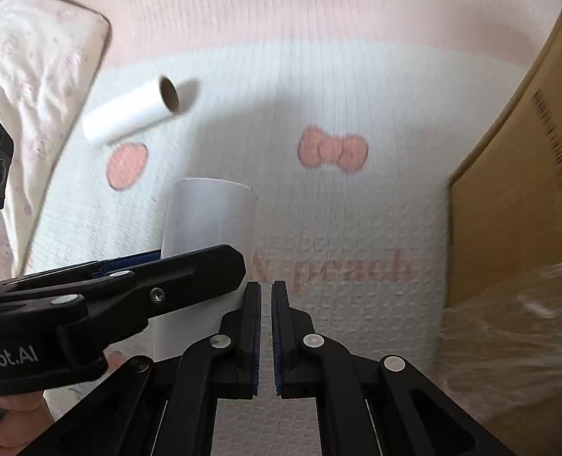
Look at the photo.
camera to pixel 335,259 distance pls
16.3 centimetres or so.
How far apart are pixel 112,231 and pixel 303,118 in real space, point to point?
18.6 centimetres
Estimate how far pixel 335,259 lies from pixel 212,167 in the physical scene.
About 11.3 centimetres.
Depth reading at pixel 320,197?
About 17.5 centimetres from the camera.
